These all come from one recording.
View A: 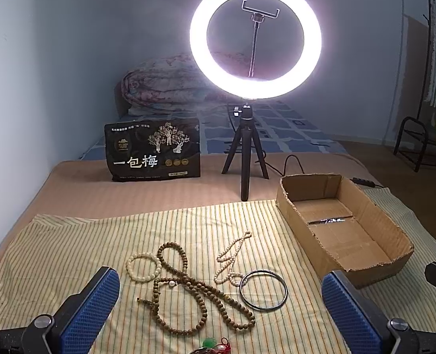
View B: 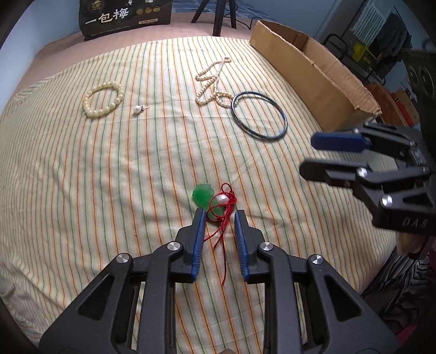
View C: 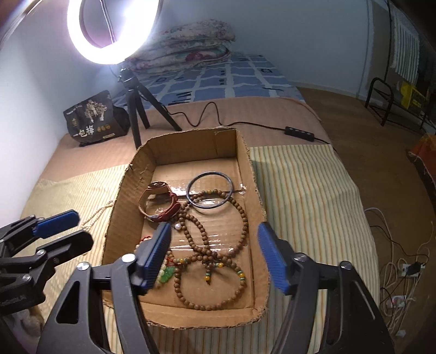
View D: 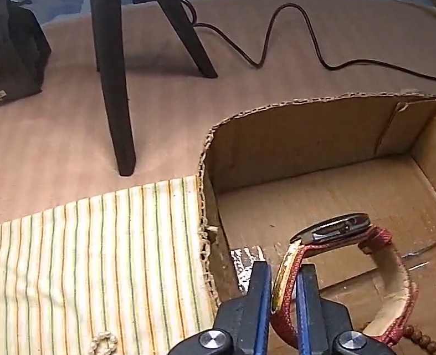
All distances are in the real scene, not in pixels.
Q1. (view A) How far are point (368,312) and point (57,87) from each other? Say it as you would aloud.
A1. Eighty-six centimetres

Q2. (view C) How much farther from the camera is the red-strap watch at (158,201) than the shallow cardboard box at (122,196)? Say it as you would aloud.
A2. Five centimetres

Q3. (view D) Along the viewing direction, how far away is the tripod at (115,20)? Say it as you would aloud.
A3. Nineteen centimetres

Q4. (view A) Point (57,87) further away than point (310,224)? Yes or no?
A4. Yes

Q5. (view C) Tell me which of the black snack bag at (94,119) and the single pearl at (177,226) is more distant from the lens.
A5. The black snack bag

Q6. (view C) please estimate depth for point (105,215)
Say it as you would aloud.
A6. Twenty-six centimetres

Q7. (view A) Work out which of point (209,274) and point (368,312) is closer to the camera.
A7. Point (368,312)

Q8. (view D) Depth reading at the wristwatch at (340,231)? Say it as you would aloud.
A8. Eleven centimetres

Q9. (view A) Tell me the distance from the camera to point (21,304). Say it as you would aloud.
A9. Twenty-six centimetres

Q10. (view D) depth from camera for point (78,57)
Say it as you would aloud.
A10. Thirty-three centimetres

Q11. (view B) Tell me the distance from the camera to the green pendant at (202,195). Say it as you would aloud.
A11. Thirteen centimetres

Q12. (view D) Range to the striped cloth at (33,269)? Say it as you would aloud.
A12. Twenty centimetres

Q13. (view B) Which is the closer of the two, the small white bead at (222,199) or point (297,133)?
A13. The small white bead at (222,199)

